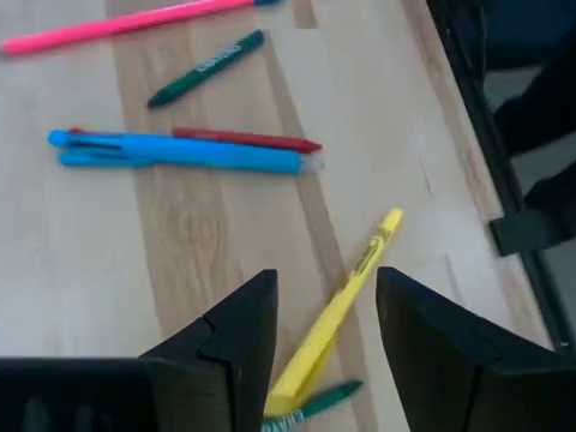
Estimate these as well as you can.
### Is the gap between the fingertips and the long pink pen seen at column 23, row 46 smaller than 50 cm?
yes

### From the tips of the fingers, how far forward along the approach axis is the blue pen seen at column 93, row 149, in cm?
about 10.4 cm

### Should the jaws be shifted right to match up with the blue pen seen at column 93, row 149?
no

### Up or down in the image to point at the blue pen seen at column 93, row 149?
up

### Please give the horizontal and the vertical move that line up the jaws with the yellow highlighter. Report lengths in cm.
0.9 cm left / 9.0 cm down

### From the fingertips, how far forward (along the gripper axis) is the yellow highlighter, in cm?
about 5.9 cm

